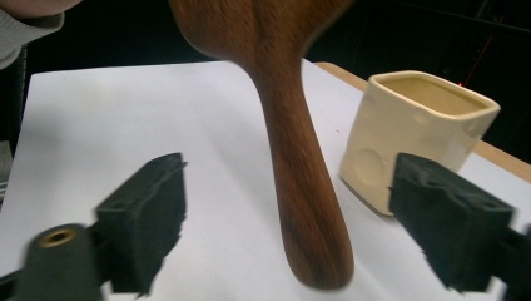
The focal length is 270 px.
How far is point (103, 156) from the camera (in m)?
0.277
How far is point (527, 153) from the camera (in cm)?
137.2
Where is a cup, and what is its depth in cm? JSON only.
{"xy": [426, 118], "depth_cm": 18.8}
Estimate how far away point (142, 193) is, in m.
0.067
